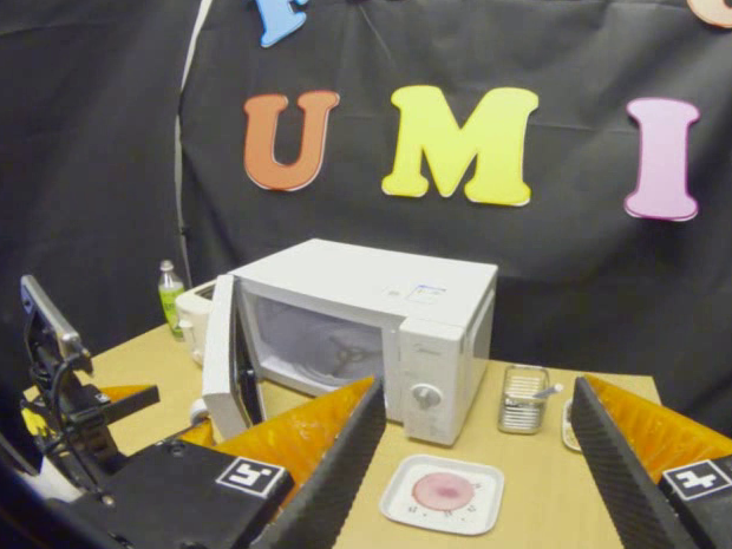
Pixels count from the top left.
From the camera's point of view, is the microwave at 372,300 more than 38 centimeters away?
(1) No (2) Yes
(2) Yes
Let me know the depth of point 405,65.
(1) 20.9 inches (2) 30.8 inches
(2) 30.8 inches
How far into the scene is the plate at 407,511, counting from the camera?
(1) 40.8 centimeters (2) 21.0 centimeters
(1) 40.8 centimeters
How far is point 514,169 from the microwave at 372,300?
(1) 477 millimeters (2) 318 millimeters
(1) 477 millimeters
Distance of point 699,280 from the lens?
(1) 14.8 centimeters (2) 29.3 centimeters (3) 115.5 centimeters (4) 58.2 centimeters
(4) 58.2 centimeters
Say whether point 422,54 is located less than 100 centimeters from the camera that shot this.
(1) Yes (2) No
(1) Yes
